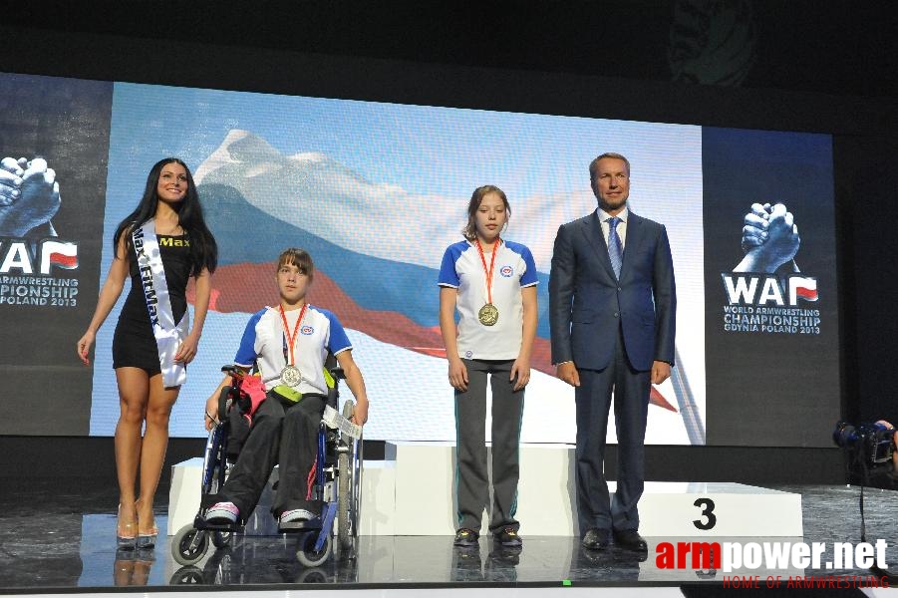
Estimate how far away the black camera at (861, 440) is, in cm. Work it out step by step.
Edges: (833, 433), (897, 433)
True size ~ 16.9 cm
Apparent size = 897 - 833 = 64 px
Focal length ~ 830 px
Depth = focal length * true size / apparent size = 830 * 16.9 / 64 = 219.2 cm
